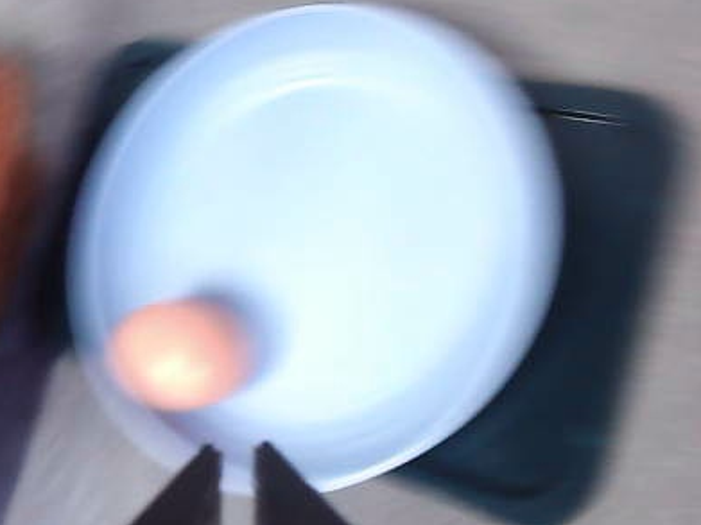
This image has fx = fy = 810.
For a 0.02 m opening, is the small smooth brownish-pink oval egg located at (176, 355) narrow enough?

no

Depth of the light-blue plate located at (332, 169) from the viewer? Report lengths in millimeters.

342 mm

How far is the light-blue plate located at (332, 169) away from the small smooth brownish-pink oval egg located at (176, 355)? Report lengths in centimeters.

10.3 cm

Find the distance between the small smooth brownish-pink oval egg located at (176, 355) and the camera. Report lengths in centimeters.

31.4 cm

